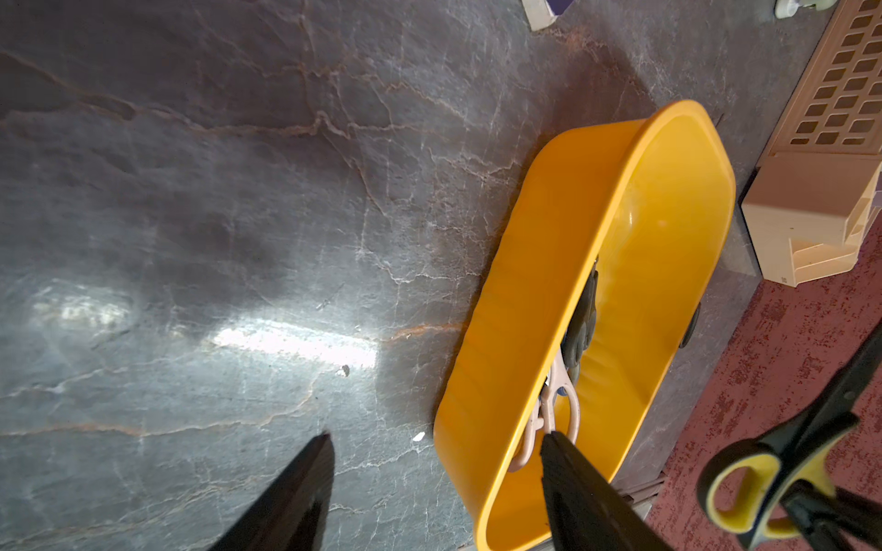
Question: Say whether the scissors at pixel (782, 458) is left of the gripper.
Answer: no

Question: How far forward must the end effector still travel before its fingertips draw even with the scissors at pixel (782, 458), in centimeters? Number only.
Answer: 4.2

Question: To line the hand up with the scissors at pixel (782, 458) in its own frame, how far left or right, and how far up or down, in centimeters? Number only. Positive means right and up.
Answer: 18.3, -6.8

